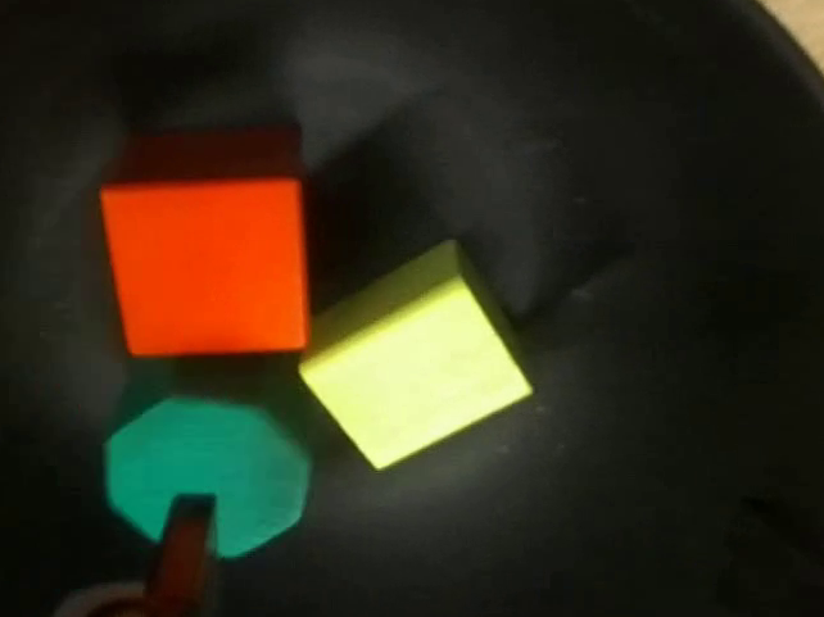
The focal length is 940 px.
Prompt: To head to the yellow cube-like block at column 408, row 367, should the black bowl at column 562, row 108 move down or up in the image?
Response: down

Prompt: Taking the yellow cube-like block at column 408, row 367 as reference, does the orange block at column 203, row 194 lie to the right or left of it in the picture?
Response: left

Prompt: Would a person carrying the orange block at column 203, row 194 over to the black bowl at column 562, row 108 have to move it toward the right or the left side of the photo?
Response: right

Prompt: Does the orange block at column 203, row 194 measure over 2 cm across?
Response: yes

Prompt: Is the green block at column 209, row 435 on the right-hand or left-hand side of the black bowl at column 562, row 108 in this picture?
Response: left

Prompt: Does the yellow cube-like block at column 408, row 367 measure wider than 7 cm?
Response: no

